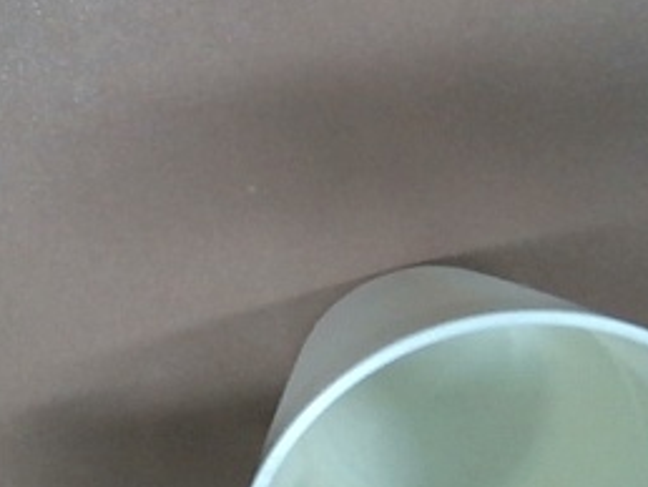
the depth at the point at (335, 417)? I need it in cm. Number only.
20.8
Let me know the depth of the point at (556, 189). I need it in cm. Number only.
20.6
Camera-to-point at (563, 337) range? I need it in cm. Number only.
20.3
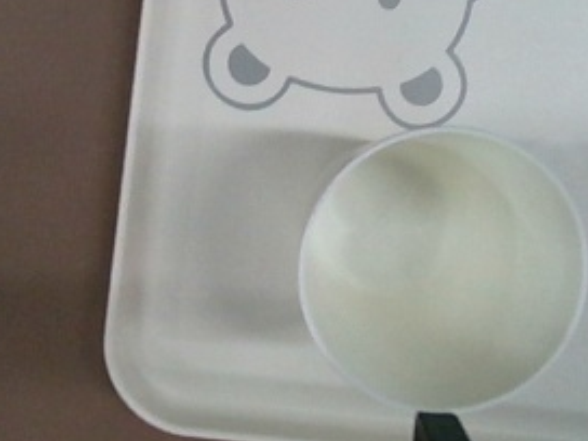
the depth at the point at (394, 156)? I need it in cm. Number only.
30.4
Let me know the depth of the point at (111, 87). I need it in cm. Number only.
29.3
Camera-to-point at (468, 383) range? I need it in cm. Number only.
25.9
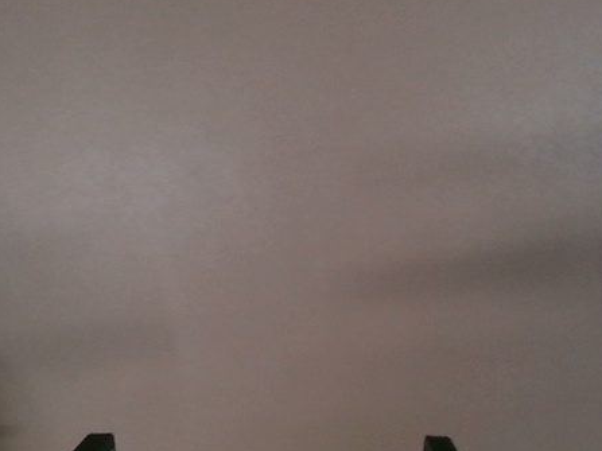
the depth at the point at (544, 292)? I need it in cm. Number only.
43.1
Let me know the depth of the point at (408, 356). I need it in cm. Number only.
44.1
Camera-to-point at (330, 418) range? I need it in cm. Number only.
45.0
